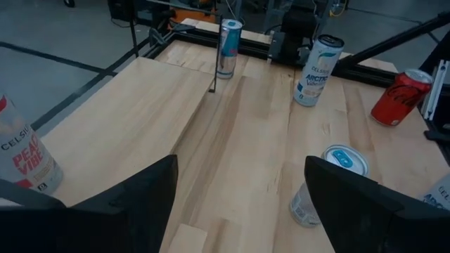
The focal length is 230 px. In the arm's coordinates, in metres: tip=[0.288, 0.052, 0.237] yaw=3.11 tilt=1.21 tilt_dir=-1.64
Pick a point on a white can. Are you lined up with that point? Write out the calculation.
White can: at (30, 169)
Where the gripper would land if it went straight down: below the image
Offset right in the image ≈ -0.222 m
Offset up in the image ≈ 0.094 m
Image right, in the arm's axes = (cos(yaw), sin(yaw)) = (cos(3.11), sin(3.11)) = (-1.000, 0.032)
Image up, in the arm's axes = (-sin(yaw), cos(yaw)) = (-0.032, -1.000)
Move = offset right × image right + offset up × image up = -0.222 × (-1.000, 0.032) + 0.094 × (-0.032, -1.000) = (0.219, -0.101) m
Target = tip + move = (0.288, 0.052) + (0.219, -0.101) = (0.507, -0.049) m
Length of the move = √(0.219² + (-0.101)²) = 0.241 m
Lined up (within 0.02 m)? 0.241 ≥ 0.02, so no
